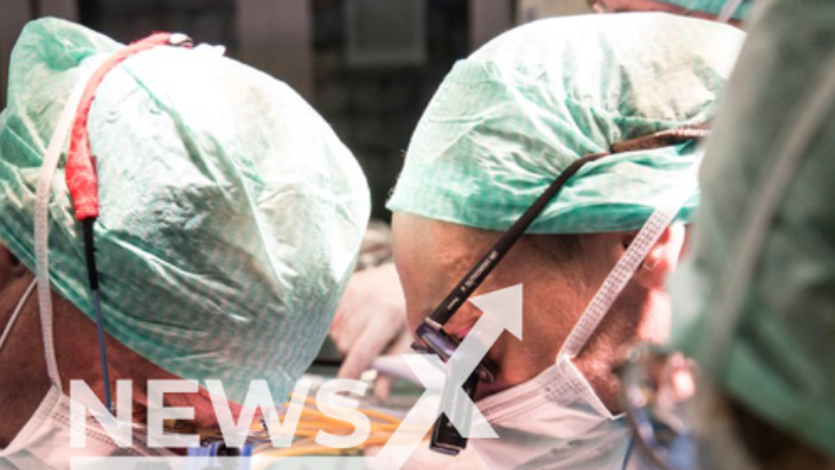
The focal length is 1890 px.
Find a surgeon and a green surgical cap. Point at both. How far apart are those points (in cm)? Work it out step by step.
Surgeon: pixel (558, 383), depth ≈ 112.5 cm
Green surgical cap: pixel (186, 204), depth ≈ 106.9 cm
Gap across the image ≈ 24.0 cm
Depth gap = 112.5 - 106.9 = 5.6 cm
Straight-line distance = √(gap across the image² + depth gap²) = √(24.0² + 5.6²) = 24.6 cm
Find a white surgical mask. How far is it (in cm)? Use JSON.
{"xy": [54, 415], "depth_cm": 113.7}
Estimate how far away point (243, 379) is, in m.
1.13
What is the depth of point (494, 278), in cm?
111.4
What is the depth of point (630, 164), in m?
1.08
